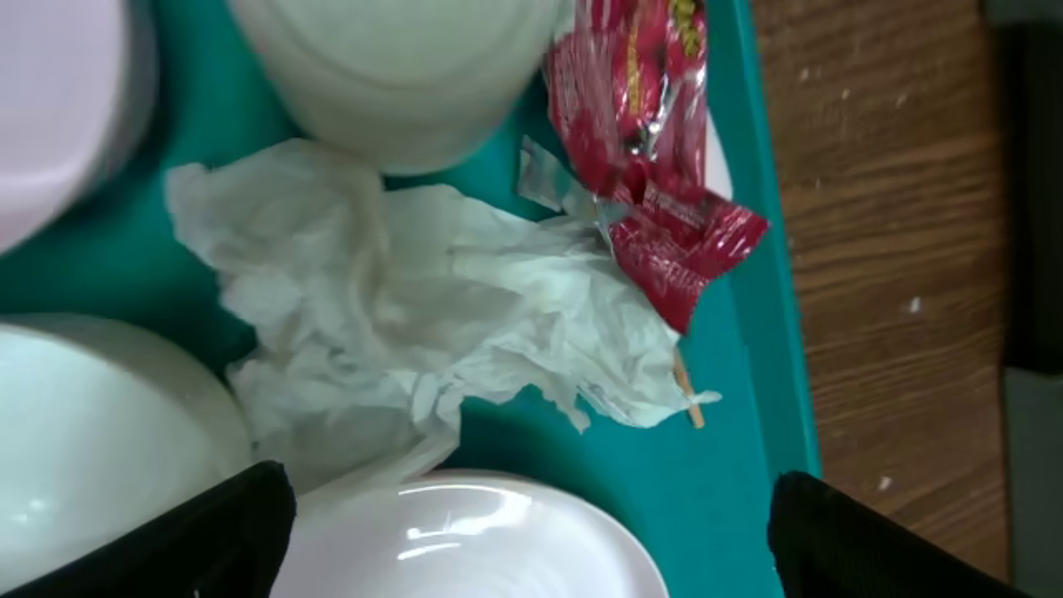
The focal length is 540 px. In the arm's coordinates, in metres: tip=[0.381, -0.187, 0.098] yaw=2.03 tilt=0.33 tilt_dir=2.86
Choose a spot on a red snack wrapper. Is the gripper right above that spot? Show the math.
Red snack wrapper: pixel (655, 166)
Spot straight below the gripper: (474, 355)
Error right in the picture ≈ 0.053 m
Error up in the picture ≈ 0.058 m
Picture right, in the arm's axes = (cos(yaw), sin(yaw)) = (cos(2.03), sin(2.03)) = (-0.443, 0.896)
Picture up, in the arm's axes = (-sin(yaw), cos(yaw)) = (-0.896, -0.443)
Move = error right × picture right + error up × picture up = 0.053 × (-0.443, 0.896) + 0.058 × (-0.896, -0.443) = (-0.075, 0.022) m
Target = tip + move = (0.381, -0.187) + (-0.075, 0.022) = (0.306, -0.165) m
Length of the move = √((-0.075)² + 0.022²) = 0.078 m
Lined up (within 0.02 m)? 0.078 ≥ 0.02, so no
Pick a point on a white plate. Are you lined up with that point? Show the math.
White plate: pixel (482, 540)
Spot straight below the gripper: (474, 355)
Error right in the picture ≈ 0.005 m
Error up in the picture ≈ -0.082 m
Picture right, in the arm's axes = (cos(yaw), sin(yaw)) = (cos(2.03), sin(2.03)) = (-0.443, 0.896)
Picture up, in the arm's axes = (-sin(yaw), cos(yaw)) = (-0.896, -0.443)
Move = error right × picture right + error up × picture up = 0.005 × (-0.443, 0.896) + (-0.082) × (-0.896, -0.443) = (0.071, 0.041) m
Target = tip + move = (0.381, -0.187) + (0.071, 0.041) = (0.452, -0.146) m
Length of the move = √(0.071² + 0.041²) = 0.082 m
Lined up (within 0.02 m)? 0.082 ≥ 0.02, so no
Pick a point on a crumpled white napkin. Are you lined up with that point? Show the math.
Crumpled white napkin: pixel (416, 299)
Spot straight below the gripper: (474, 355)
Error right in the picture ≈ -0.018 m
Error up in the picture ≈ 0.025 m
Picture right, in the arm's axes = (cos(yaw), sin(yaw)) = (cos(2.03), sin(2.03)) = (-0.443, 0.896)
Picture up, in the arm's axes = (-sin(yaw), cos(yaw)) = (-0.896, -0.443)
Move = error right × picture right + error up × picture up = -0.018 × (-0.443, 0.896) + 0.025 × (-0.896, -0.443) = (-0.014, -0.027) m
Target = tip + move = (0.381, -0.187) + (-0.014, -0.027) = (0.367, -0.214) m
Length of the move = √((-0.014)² + (-0.027)²) = 0.030 m
Lined up (within 0.02 m)? 0.030 ≥ 0.02, so no
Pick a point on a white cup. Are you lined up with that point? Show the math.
White cup: pixel (399, 67)
Spot straight below the gripper: (474, 355)
Error right in the picture ≈ -0.019 m
Error up in the picture ≈ 0.072 m
Picture right, in the arm's axes = (cos(yaw), sin(yaw)) = (cos(2.03), sin(2.03)) = (-0.443, 0.896)
Picture up, in the arm's axes = (-sin(yaw), cos(yaw)) = (-0.896, -0.443)
Move = error right × picture right + error up × picture up = -0.019 × (-0.443, 0.896) + 0.072 × (-0.896, -0.443) = (-0.056, -0.049) m
Target = tip + move = (0.381, -0.187) + (-0.056, -0.049) = (0.325, -0.236) m
Length of the move = √((-0.056)² + (-0.049)²) = 0.074 m
Lined up (within 0.02 m)? 0.074 ≥ 0.02, so no
